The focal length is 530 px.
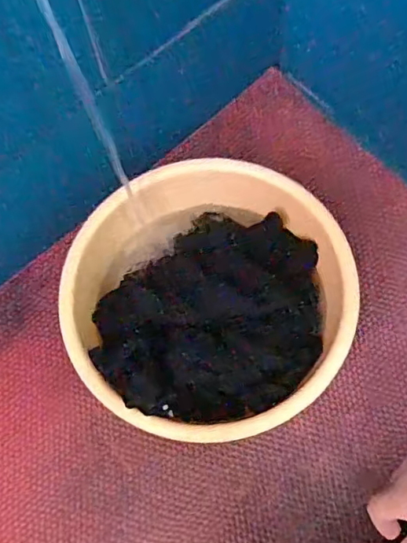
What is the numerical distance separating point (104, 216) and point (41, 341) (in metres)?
0.228

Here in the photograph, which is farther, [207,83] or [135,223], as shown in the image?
[207,83]

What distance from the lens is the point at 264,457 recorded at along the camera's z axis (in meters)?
0.701

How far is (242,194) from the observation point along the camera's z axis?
2.483ft

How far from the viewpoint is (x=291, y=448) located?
2.303 feet

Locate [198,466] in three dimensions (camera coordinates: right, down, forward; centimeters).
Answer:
(-0.7, 26.6, 70.8)

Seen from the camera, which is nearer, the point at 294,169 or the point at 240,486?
the point at 240,486

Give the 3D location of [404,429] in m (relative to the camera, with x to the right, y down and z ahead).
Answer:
(0.282, 0.221, 0.724)

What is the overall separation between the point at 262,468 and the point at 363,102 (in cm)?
54.8

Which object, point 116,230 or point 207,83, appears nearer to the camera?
point 116,230

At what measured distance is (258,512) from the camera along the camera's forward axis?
2.228 ft

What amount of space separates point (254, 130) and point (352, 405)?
0.466 meters

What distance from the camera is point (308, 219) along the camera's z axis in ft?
2.320

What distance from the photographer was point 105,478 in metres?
0.721

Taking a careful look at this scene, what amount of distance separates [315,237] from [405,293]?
0.199 m

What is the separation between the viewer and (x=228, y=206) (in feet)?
2.525

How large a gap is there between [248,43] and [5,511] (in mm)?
759

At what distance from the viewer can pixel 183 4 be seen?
0.814m

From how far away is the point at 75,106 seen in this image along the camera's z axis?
2.729 ft

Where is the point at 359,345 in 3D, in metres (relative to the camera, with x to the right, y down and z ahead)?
(0.226, 0.107, 0.759)

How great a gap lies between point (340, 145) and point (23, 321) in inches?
22.18
